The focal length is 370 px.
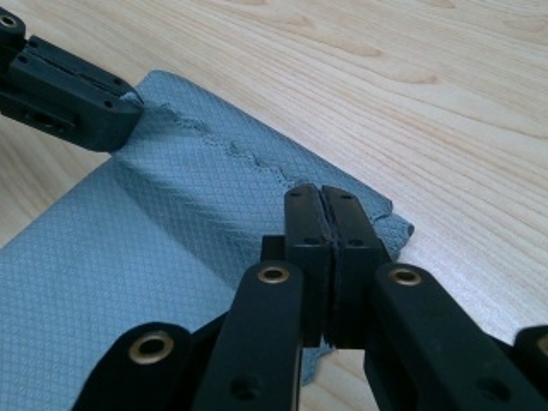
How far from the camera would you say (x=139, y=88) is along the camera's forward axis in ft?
0.521

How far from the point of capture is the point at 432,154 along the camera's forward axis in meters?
0.163

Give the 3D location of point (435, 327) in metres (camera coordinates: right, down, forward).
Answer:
(0.025, 0.019, 0.056)

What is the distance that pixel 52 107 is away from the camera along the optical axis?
127 millimetres

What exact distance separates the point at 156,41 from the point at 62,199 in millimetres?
113

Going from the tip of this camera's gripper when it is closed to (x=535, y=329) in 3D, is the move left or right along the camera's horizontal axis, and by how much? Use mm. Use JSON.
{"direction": "right", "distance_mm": 29}

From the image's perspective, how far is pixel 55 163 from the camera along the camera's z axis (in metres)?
0.188

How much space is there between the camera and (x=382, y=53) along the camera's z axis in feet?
0.649

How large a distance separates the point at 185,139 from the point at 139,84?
3.4 centimetres

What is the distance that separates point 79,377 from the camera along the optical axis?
0.135 m

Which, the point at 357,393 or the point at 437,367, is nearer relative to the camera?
the point at 437,367

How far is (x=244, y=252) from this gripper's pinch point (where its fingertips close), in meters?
0.029

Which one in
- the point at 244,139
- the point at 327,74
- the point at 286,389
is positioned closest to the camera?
the point at 286,389

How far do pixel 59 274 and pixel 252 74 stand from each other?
134mm

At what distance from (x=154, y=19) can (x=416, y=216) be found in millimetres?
200

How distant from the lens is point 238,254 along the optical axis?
0.129 metres

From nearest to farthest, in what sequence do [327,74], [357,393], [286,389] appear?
[286,389]
[357,393]
[327,74]

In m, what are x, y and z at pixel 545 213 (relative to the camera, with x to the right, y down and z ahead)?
(0.109, 0.003, 0.144)

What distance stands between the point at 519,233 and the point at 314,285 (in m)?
0.108

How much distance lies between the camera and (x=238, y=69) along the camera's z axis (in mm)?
205

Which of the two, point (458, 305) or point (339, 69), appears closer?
point (458, 305)

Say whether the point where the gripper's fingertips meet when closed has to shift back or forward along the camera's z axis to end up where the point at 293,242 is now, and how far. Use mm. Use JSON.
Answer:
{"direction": "back", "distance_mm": 35}

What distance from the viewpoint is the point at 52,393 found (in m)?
0.134

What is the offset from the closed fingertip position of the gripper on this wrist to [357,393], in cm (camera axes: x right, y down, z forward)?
(1.5, 5.6, 1.1)

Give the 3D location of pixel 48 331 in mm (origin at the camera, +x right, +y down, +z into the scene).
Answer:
(-87, 48, 146)

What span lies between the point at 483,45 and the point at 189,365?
8.44 inches
